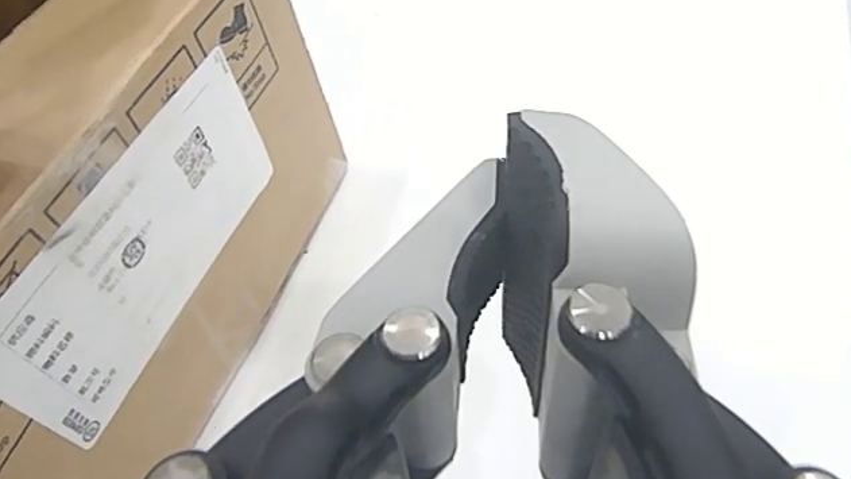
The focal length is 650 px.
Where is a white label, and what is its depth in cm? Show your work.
Position in the image: (139, 235)
Opposite edges: (17, 410), (238, 90)
Size in pixels = √((238 - 17)² + (410 - 90)²) = 389 px
Actual size ≈ 13.1 cm
Distance = focal length · actual size / size in pixels = 650 · 13.1 / 389 = 21.9 cm
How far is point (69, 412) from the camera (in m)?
0.213
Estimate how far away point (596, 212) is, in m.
0.099
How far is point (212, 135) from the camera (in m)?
0.255
